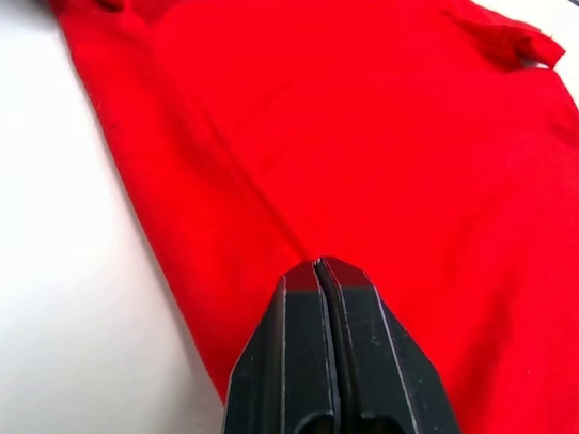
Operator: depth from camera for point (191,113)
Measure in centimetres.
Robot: It's roughly 17 cm from the lens.
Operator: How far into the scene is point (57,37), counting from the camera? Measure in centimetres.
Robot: 21 cm, roughly.
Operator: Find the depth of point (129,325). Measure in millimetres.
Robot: Around 122 mm.
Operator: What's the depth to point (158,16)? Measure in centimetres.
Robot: Roughly 21 cm.
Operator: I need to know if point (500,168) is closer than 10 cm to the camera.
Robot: no
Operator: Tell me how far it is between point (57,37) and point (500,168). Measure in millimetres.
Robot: Just about 226 mm.
